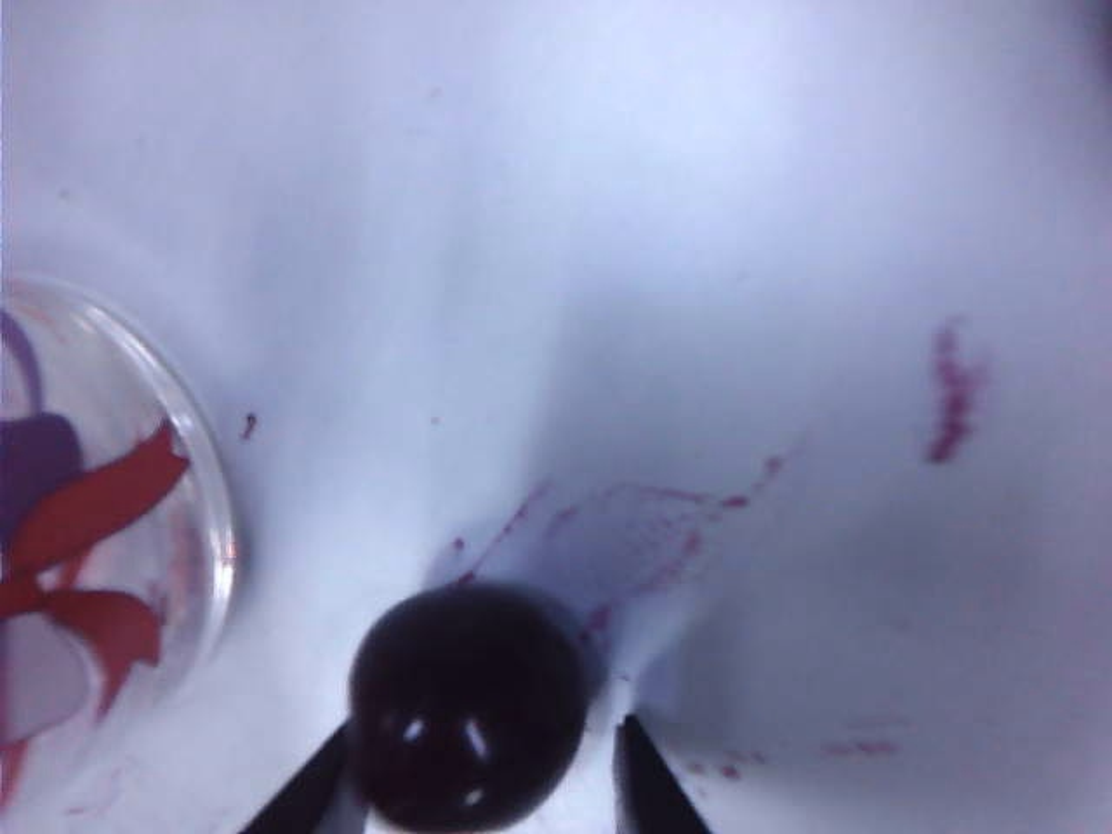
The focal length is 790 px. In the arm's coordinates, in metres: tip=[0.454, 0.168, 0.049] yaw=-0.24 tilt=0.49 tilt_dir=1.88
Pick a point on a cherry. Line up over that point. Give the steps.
Cherry: at (466, 704)
Going straight down, the gripper lands at: (492, 722)
Gap right in the image ≈ 0.000 m
Gap up in the image ≈ 0.005 m
Image right, in the arm's axes = (cos(yaw), sin(yaw)) = (cos(-0.24), sin(-0.24)) = (0.971, -0.238)
Image up, in the arm's axes = (-sin(yaw), cos(yaw)) = (0.238, 0.971)
Move = gap right * image right + gap up * image up = 0.000 * (0.971, -0.238) + 0.005 * (0.238, 0.971) = (0.001, 0.005) m
New position = tip + move = (0.454, 0.168) + (0.001, 0.005) = (0.455, 0.173) m
Length of the move = sqrt(0.001^2 + 0.005^2) = 0.005 m
Lined up before moving (within 0.02 m)? 0.005 < 0.02, so yes
